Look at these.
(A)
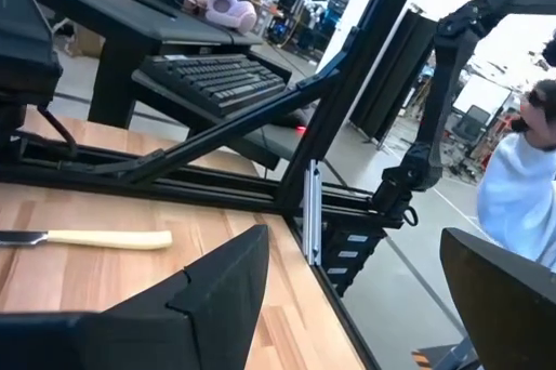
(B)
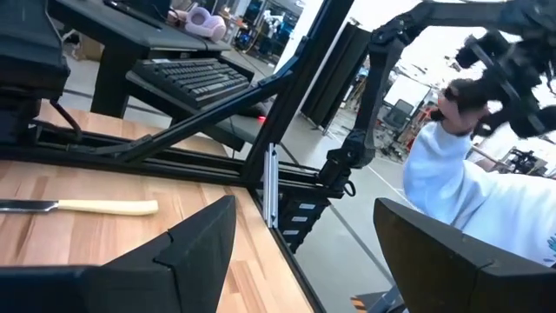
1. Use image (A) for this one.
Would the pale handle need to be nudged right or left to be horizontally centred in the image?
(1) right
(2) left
(1)
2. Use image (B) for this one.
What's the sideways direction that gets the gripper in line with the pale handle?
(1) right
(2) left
(2)
